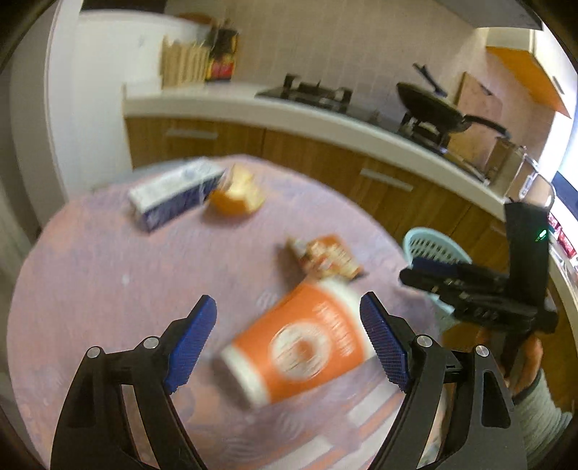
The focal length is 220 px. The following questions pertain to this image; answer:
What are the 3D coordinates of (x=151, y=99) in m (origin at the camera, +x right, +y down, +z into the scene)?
(-0.326, -0.331, 0.370)

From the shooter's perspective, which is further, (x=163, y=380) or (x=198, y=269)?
(x=198, y=269)

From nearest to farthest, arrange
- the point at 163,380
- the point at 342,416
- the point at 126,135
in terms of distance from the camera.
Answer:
the point at 163,380, the point at 342,416, the point at 126,135

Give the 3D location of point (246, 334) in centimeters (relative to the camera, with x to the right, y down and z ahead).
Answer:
(-2.9, 6.6, 14.2)

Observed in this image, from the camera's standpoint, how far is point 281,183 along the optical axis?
0.365m

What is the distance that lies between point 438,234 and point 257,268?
1.657 ft

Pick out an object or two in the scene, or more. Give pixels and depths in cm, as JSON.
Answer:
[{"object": "wrapper", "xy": [325, 257], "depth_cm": 24.8}, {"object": "orange cup", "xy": [300, 347], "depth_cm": 13.6}, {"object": "counter", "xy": [108, 289], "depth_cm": 16.9}]

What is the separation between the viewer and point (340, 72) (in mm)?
735

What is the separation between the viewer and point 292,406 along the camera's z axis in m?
0.143

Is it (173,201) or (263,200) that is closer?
(173,201)

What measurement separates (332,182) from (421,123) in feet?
1.591

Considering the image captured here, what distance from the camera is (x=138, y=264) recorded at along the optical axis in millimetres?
201

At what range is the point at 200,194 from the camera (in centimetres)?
27.3

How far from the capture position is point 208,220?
271 millimetres

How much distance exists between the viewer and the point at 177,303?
0.185m

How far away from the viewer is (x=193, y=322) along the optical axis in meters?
0.085

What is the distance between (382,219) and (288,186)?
12.53 inches

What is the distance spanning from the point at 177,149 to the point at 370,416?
62.1 centimetres
